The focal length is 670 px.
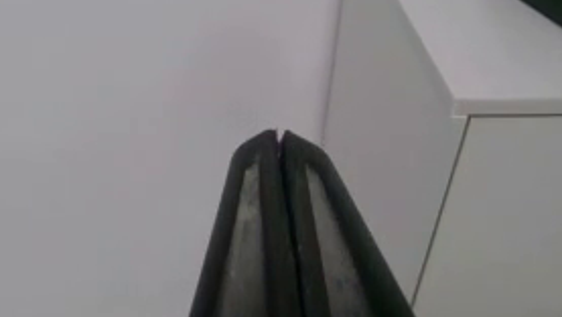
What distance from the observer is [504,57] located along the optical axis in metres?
0.356

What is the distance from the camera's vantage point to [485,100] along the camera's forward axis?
323 millimetres

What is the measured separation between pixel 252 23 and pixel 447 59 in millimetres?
269

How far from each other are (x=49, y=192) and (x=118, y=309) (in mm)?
197

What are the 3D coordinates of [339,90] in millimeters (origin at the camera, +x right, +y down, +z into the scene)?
(50, -59, 585)

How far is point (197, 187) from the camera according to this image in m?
0.687

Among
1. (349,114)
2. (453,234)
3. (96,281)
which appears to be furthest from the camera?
(96,281)

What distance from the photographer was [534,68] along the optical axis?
35.0 centimetres

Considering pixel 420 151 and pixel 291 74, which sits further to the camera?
pixel 291 74

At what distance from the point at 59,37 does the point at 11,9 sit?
0.046 meters

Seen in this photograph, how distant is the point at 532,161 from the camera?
1.148ft

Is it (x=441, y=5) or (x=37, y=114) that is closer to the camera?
(x=441, y=5)

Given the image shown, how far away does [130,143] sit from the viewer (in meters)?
0.645

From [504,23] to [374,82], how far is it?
4.18 inches

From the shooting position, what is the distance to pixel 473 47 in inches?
14.29

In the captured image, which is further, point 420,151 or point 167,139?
point 167,139

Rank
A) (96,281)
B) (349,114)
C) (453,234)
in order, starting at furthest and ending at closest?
(96,281) > (349,114) > (453,234)

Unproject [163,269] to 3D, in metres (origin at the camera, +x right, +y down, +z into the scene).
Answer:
(-0.138, 0.129, 0.755)

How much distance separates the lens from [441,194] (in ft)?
1.159

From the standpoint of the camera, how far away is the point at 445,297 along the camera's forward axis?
1.337ft

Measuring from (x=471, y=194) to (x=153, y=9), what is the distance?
0.334 meters

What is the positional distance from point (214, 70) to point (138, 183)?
152 millimetres

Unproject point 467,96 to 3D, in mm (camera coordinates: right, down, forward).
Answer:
(88, -29, 323)
